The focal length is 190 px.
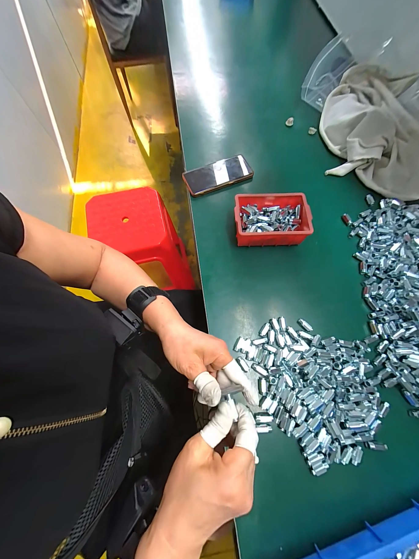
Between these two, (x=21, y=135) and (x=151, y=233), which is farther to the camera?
(x=21, y=135)

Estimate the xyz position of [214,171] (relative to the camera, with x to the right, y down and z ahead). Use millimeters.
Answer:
(13, -261, 487)

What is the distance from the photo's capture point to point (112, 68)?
140.7cm

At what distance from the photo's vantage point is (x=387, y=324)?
35.4cm

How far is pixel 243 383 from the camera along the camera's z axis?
0.221 m

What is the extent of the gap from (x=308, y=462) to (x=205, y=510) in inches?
8.73

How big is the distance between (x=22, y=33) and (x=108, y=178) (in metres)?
0.834

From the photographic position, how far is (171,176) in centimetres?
152.7

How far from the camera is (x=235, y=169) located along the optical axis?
19.21 inches

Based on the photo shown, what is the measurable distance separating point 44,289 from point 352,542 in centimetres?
49.1

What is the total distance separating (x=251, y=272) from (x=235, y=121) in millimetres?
558

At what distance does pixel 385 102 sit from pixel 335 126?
14.0 cm

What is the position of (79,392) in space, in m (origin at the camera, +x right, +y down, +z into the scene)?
(-0.109, 0.095, 0.160)

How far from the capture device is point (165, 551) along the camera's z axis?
0.148m

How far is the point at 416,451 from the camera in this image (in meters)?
0.290

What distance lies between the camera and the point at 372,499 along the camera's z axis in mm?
267

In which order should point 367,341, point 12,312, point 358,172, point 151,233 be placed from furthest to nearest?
point 151,233 → point 358,172 → point 367,341 → point 12,312

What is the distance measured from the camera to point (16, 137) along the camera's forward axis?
1317 millimetres

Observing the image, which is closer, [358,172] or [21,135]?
[358,172]

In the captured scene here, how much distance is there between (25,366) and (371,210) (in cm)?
63.8

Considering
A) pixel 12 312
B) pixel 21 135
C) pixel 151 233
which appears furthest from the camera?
pixel 21 135

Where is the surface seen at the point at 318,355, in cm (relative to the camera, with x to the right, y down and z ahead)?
(19.4, 13.4, 33.1)
